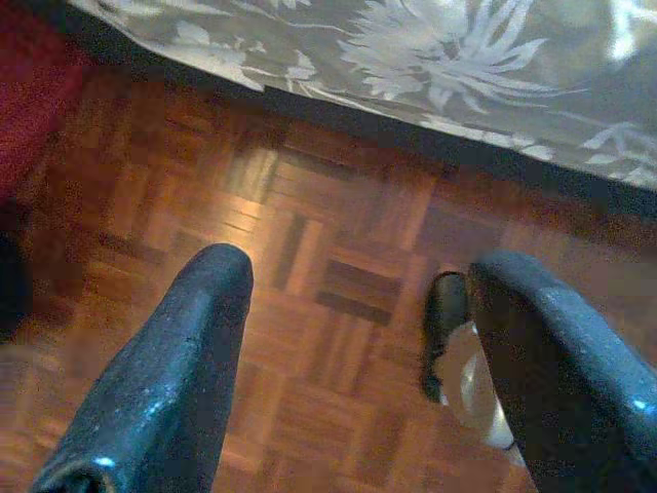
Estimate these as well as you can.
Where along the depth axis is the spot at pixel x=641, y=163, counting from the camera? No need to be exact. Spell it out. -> four hundred ten millimetres
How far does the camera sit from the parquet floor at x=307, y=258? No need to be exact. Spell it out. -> six hundred sixty-four millimetres
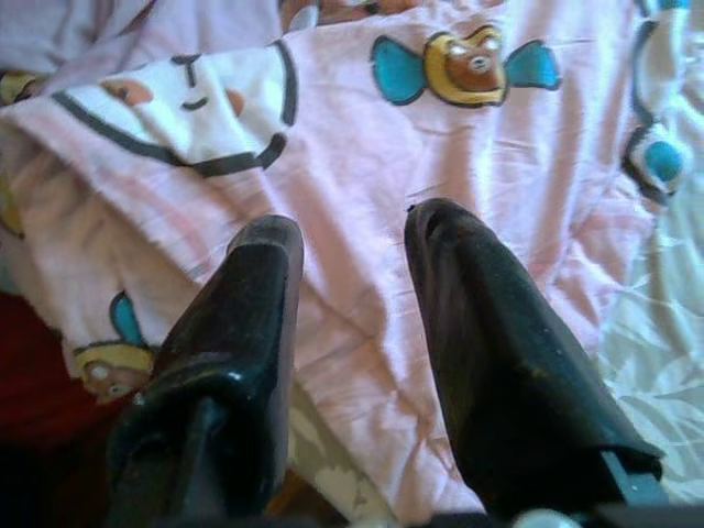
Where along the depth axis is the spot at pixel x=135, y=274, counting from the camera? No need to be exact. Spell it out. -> two hundred seventy-six millimetres
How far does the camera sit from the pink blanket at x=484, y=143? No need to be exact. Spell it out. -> two hundred ninety-nine millimetres
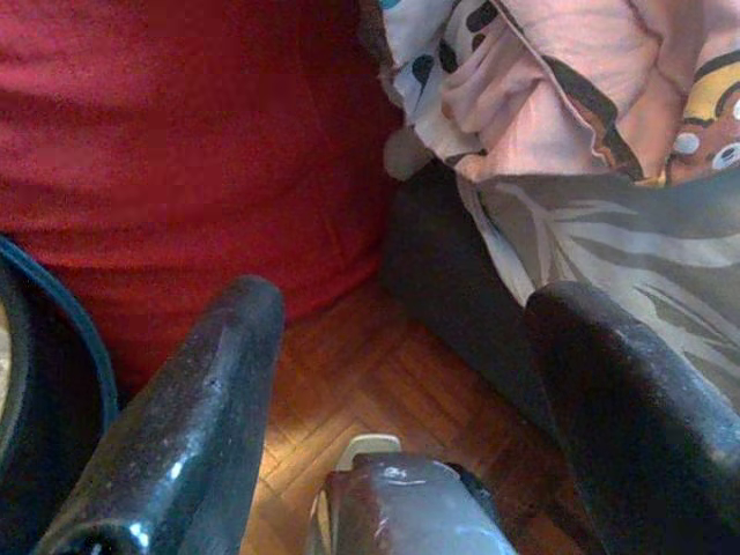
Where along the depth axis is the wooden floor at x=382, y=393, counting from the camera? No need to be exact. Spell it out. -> five hundred sixty-six millimetres
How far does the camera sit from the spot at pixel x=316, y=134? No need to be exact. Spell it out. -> four hundred twelve millimetres
